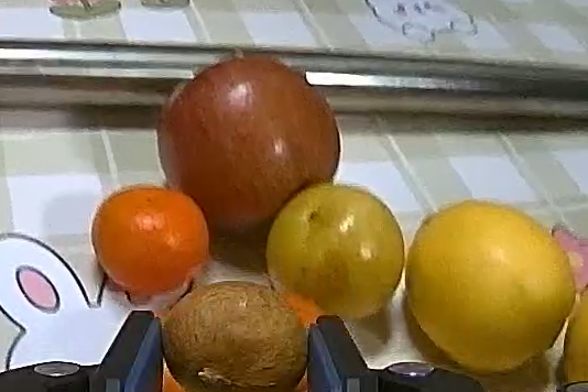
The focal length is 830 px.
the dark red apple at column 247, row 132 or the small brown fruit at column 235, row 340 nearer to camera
The small brown fruit

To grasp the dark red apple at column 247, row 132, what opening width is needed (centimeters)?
6.0 cm

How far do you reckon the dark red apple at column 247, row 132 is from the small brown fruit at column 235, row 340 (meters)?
0.136 m

